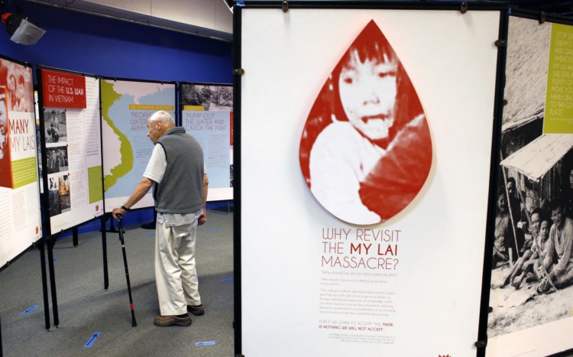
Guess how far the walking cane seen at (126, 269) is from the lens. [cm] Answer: 457.6
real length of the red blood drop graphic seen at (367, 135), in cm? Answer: 85.0
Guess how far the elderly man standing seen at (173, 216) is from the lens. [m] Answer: 4.365
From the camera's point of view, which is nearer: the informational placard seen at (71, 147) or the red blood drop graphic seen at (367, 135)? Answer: red blood drop graphic
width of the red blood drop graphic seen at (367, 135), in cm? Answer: 53.7
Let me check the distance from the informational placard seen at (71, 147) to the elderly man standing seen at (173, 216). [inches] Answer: 38.4
